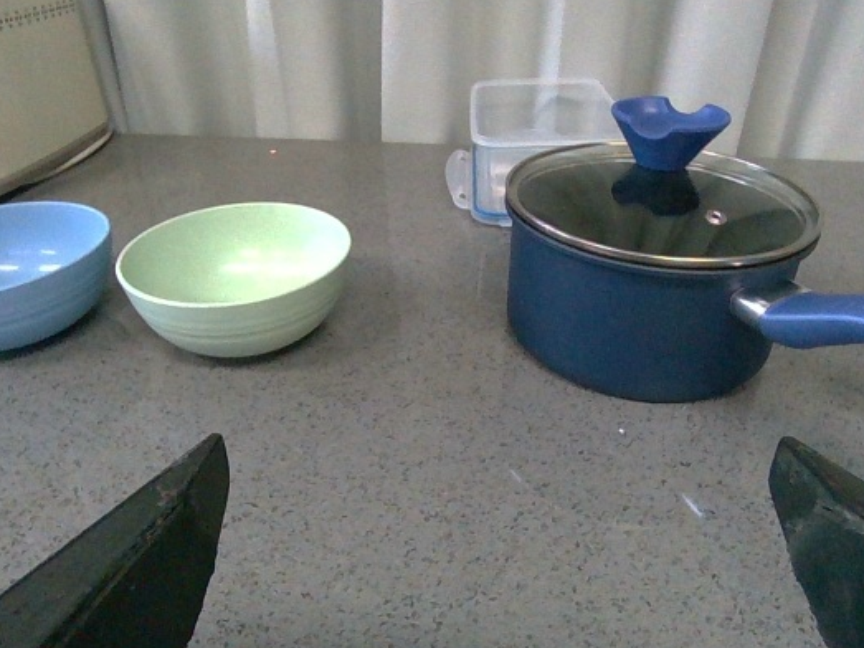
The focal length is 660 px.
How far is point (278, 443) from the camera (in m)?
0.33
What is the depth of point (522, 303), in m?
0.38
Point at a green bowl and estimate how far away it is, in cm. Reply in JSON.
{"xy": [237, 280], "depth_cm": 44.2}
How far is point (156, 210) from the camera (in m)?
0.58
